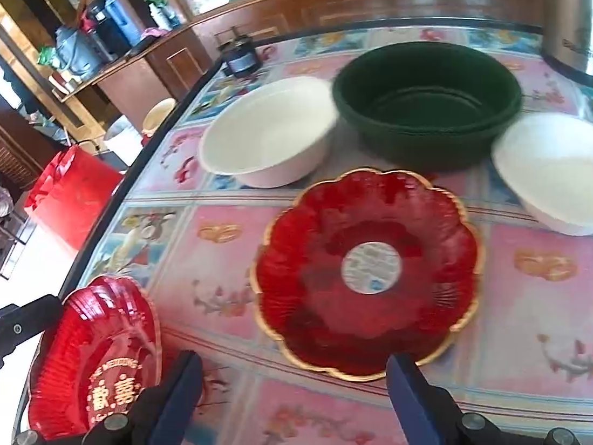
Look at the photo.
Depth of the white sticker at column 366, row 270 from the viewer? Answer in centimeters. 24.1 cm
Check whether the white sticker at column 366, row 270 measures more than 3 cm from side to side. Yes
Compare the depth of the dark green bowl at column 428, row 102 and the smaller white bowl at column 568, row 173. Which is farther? The dark green bowl
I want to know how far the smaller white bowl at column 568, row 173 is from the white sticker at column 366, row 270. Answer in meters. 0.201 m
